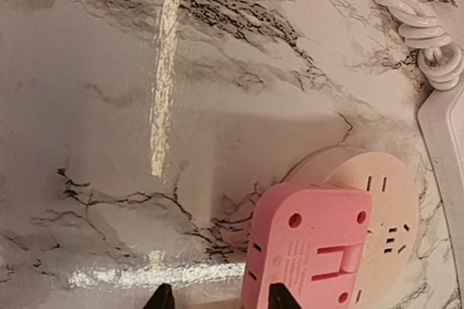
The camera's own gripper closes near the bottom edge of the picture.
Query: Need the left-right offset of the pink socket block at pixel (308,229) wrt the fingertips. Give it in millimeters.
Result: 34 right
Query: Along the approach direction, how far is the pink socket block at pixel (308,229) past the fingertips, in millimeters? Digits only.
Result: 28
